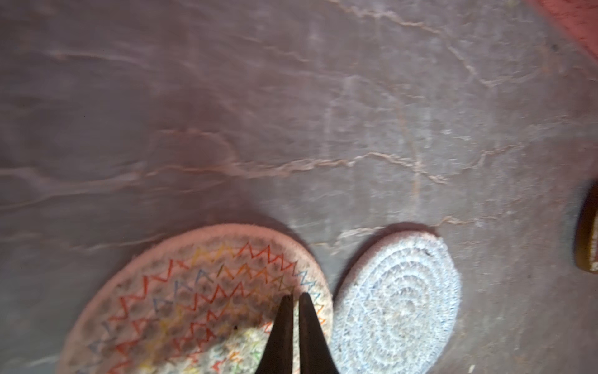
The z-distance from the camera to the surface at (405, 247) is 5.1 in.
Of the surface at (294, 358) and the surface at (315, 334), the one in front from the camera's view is the surface at (315, 334).
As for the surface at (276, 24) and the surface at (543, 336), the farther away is the surface at (543, 336).
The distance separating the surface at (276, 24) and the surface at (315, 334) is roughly 4.4 in.
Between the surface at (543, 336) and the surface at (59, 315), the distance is 16.6 in.
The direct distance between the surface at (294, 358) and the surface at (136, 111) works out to 4.6 in.
